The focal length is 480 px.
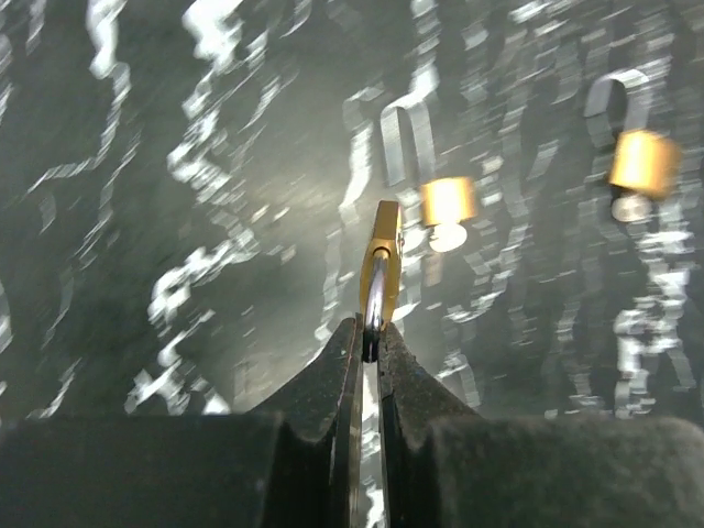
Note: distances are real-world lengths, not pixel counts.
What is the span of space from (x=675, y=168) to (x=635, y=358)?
15.0 cm

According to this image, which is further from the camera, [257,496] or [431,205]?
[431,205]

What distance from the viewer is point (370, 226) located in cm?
29.2

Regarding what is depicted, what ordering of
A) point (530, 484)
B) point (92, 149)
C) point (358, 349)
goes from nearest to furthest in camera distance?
1. point (530, 484)
2. point (358, 349)
3. point (92, 149)

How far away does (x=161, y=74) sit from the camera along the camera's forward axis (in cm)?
25.9

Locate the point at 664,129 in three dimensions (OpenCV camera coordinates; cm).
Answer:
(24.1, -10.4, 35.1)

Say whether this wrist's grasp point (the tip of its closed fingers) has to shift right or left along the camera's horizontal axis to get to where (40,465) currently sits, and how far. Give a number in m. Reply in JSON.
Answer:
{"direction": "left", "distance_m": 0.027}

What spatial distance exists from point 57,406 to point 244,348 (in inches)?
3.83

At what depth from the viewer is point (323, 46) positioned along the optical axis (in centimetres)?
28.1

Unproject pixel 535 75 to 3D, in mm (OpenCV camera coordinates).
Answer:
(126, -129, 320)

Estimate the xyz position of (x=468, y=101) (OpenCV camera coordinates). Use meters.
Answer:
(0.076, -0.106, 0.307)

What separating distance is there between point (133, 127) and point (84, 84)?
0.100 ft

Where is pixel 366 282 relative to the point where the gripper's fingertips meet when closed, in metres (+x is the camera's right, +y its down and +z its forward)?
(-0.001, -0.013, 0.005)

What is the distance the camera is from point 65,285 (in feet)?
0.821

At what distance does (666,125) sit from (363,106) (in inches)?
9.56

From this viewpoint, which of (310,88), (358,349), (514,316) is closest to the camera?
(358,349)

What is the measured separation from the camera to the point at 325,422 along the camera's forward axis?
0.070 meters

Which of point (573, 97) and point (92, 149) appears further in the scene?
point (573, 97)

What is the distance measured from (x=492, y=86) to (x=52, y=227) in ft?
0.892

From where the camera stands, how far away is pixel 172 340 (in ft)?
0.866

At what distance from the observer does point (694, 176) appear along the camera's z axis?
36.0 cm

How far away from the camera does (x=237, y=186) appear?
271 mm

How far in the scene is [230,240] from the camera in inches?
10.66

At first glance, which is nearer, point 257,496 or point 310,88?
point 257,496

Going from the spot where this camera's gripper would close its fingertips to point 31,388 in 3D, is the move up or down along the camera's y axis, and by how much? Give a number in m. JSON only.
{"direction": "down", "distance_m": 0.044}

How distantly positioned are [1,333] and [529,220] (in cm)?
31.3

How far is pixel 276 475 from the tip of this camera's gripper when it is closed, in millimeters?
111
